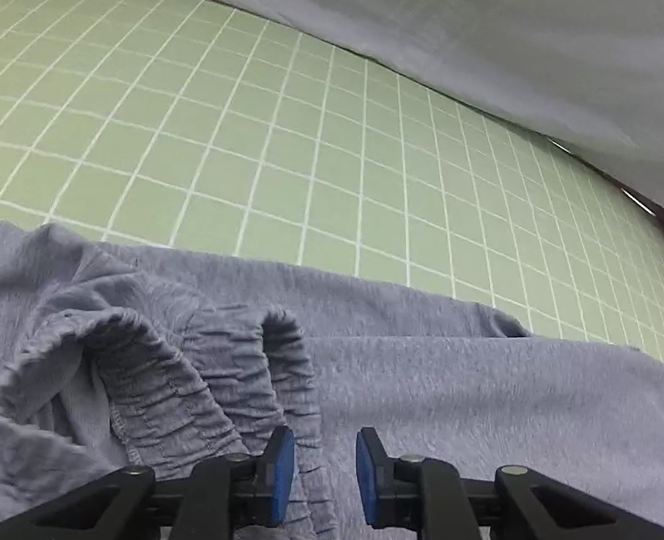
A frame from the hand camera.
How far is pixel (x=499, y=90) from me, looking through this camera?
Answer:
503 millimeters
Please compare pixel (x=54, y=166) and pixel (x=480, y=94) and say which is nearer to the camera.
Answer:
pixel (x=54, y=166)
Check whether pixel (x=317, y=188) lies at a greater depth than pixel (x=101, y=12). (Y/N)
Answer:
N
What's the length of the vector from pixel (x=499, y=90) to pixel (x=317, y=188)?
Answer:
291 millimeters
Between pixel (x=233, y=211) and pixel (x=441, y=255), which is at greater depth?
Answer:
pixel (x=441, y=255)
